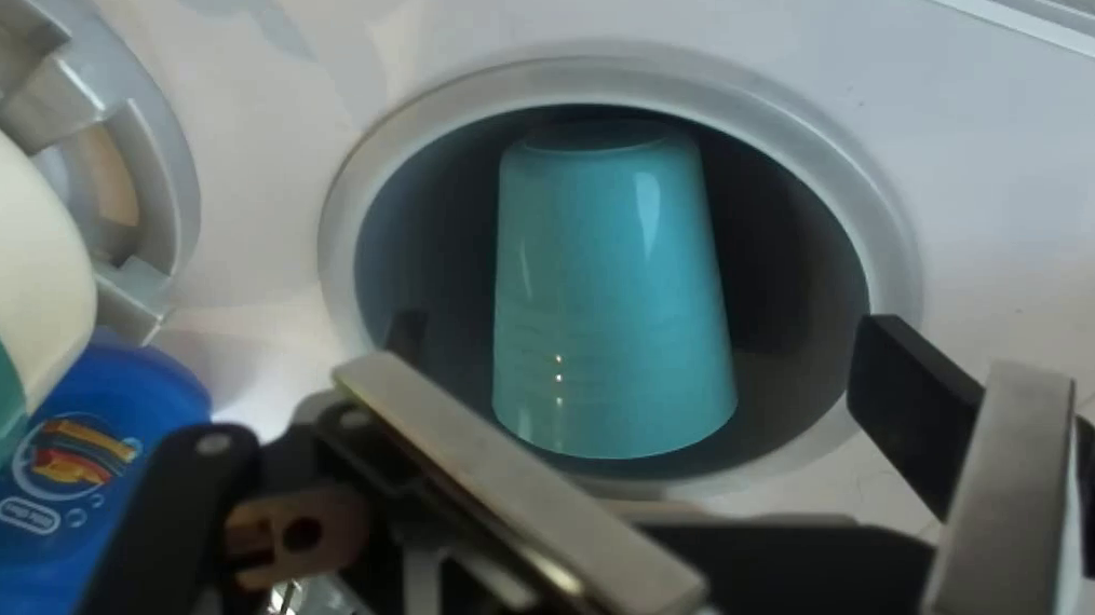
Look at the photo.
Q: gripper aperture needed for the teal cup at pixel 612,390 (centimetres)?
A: 6.3 centimetres
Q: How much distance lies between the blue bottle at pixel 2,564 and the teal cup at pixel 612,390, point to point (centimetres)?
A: 17.7 centimetres
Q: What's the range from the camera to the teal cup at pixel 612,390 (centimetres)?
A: 22.0 centimetres
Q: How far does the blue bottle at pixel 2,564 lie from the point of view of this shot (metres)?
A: 0.221 metres
